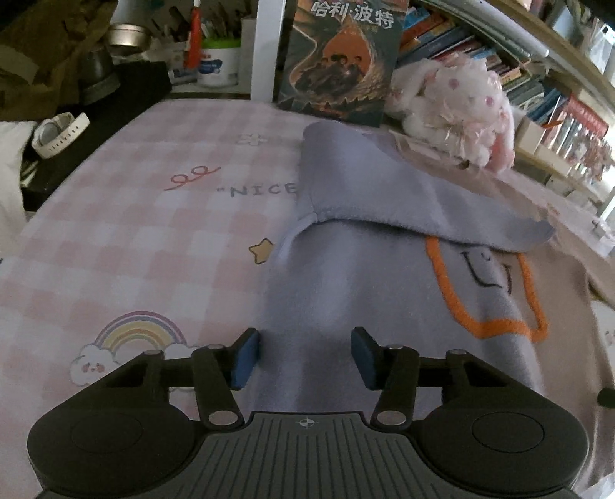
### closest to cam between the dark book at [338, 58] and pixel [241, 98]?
dark book at [338, 58]

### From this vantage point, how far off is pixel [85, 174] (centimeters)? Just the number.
25.0

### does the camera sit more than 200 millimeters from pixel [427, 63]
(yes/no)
yes

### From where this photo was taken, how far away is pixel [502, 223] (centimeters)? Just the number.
27.0

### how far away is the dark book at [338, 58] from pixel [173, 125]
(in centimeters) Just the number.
25.9

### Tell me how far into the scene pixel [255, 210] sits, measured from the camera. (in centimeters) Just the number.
24.4

